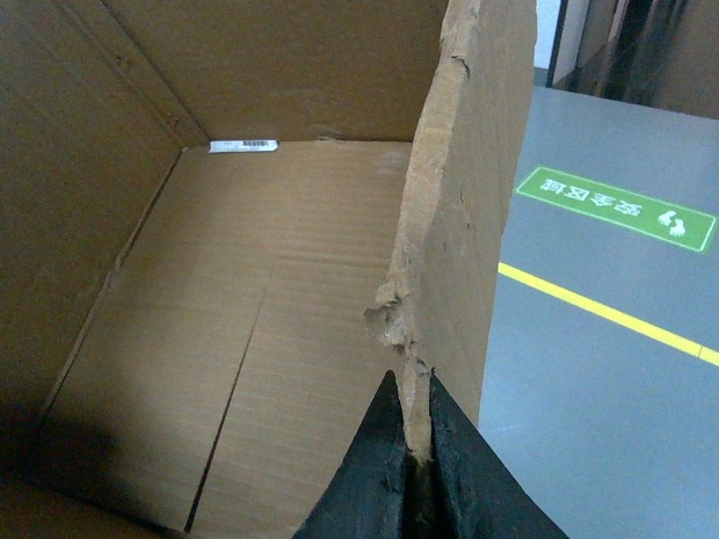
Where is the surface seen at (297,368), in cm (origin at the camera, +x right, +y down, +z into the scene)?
(-3.8, 6.1, 28.7)

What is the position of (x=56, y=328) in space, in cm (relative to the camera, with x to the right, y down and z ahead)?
(-20.9, 4.1, 32.2)

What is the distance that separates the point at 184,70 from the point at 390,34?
16.1 centimetres

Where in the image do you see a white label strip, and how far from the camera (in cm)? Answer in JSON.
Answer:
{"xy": [242, 144], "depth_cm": 40.1}

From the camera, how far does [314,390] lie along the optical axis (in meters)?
0.277

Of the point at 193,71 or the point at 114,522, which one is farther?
the point at 193,71

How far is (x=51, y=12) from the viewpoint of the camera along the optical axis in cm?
30.0

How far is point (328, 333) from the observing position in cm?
29.4

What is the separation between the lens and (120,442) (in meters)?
0.290

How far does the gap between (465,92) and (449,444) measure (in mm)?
74

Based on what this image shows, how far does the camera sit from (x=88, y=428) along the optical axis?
0.300m

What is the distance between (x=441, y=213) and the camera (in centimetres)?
8.9

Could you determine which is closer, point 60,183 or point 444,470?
point 444,470

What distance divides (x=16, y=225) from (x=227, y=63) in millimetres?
172

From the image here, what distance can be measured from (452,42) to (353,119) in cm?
25.2

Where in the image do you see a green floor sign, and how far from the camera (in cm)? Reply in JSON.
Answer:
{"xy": [618, 203], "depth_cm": 179.6}

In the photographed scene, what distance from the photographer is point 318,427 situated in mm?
266

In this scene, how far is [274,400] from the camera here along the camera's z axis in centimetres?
28.0

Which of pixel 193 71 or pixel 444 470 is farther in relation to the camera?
pixel 193 71
